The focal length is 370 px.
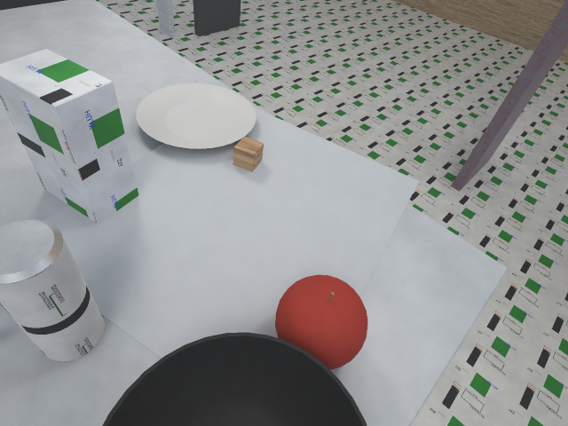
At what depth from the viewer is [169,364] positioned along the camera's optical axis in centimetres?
27.2

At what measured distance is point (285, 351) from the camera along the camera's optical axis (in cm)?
29.0

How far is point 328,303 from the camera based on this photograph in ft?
1.006

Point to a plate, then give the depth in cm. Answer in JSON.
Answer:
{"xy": [195, 115], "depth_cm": 59.2}

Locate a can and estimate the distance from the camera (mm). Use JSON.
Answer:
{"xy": [47, 291], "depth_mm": 250}

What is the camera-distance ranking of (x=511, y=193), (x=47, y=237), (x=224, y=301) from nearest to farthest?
(x=47, y=237), (x=224, y=301), (x=511, y=193)

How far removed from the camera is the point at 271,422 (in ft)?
0.995

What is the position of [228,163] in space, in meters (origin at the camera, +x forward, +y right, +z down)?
(0.529, -0.080, -0.071)

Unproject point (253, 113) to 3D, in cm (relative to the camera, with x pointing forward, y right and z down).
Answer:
(59.5, -4.9, -16.1)

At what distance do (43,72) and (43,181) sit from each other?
0.145 metres

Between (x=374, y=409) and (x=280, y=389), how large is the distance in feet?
0.303

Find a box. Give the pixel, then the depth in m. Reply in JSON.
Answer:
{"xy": [70, 131], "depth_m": 0.339}

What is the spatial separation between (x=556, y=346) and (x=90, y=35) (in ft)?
5.166

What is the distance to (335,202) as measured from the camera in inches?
19.75

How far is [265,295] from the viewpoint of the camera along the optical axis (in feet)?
1.285

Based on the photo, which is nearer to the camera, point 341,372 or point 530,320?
point 341,372

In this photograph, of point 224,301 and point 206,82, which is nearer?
point 224,301

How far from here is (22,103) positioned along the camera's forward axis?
0.344m

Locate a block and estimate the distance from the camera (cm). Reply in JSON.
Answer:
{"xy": [248, 153], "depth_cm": 50.3}

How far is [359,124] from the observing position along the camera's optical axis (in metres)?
1.967

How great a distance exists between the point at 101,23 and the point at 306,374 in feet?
2.739
